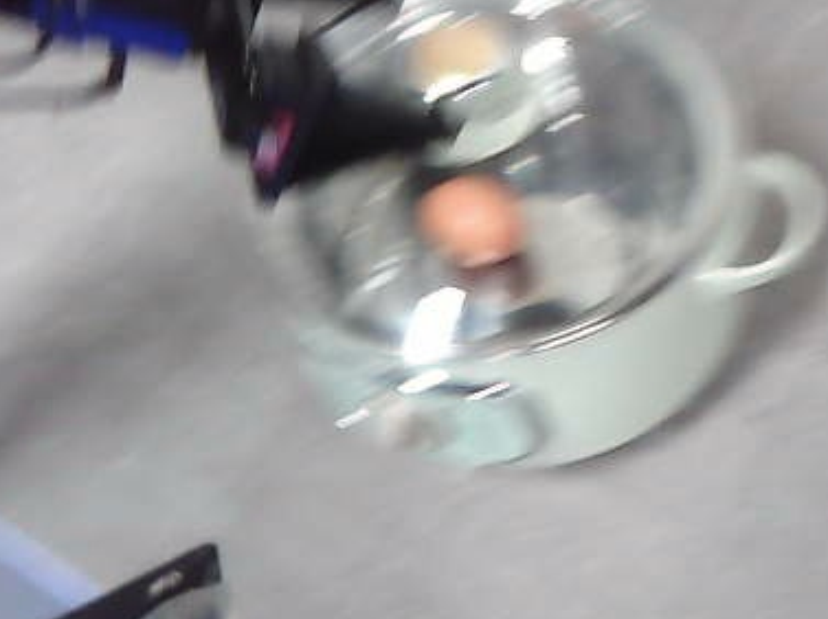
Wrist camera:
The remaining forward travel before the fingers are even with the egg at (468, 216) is 40 centimetres.
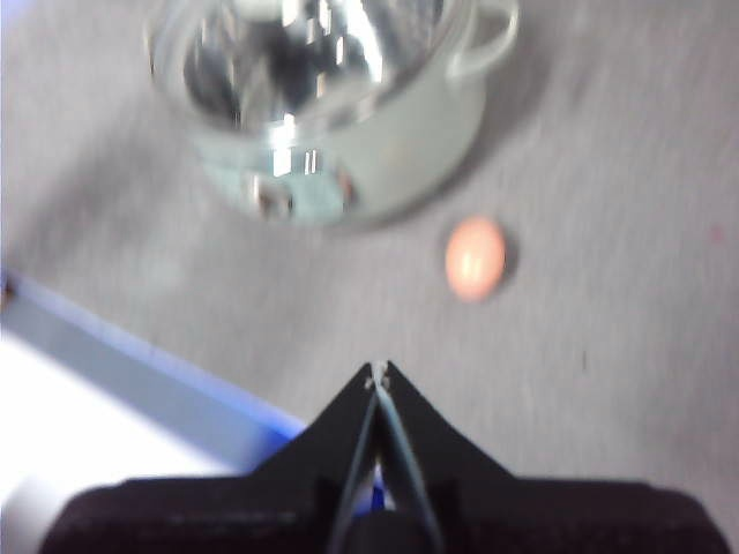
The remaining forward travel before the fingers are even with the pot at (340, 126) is 22 centimetres.
